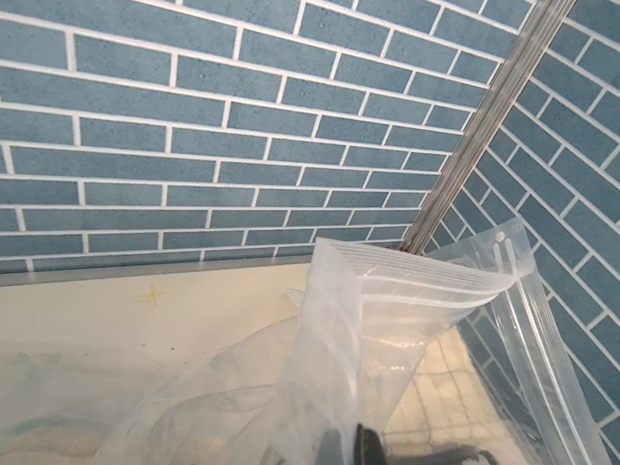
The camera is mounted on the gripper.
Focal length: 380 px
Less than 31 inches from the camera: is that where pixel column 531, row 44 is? Yep
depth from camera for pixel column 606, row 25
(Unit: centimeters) 44.6
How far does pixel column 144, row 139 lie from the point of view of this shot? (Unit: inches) 18.1
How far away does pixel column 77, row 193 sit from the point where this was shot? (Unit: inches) 18.8
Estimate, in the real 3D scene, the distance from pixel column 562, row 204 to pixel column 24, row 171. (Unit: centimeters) 66.9
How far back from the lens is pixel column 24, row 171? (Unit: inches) 17.4
